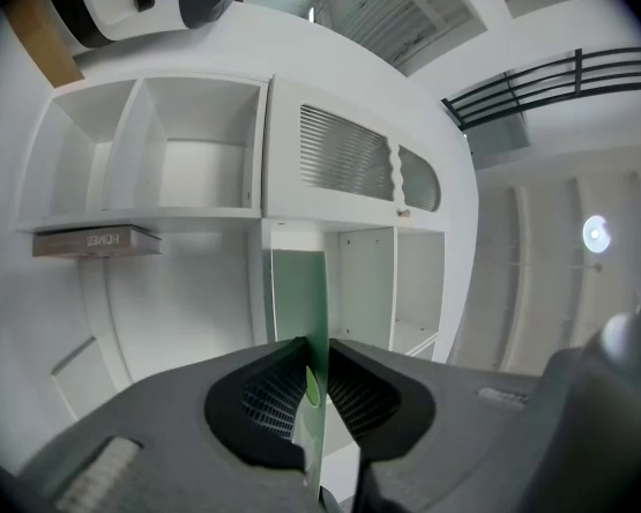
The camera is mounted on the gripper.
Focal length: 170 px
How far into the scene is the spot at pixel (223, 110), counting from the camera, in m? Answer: The spot at pixel (223, 110) sits about 0.297 m away.
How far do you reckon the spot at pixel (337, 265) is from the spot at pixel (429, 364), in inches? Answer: It comes to 22.2 in.
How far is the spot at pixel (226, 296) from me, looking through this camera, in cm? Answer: 46.5 cm.
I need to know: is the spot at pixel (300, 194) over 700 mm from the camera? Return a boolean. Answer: False
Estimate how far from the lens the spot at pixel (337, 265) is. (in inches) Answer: Estimated at 24.9 in.
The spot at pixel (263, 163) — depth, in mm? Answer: Maybe 262 mm.
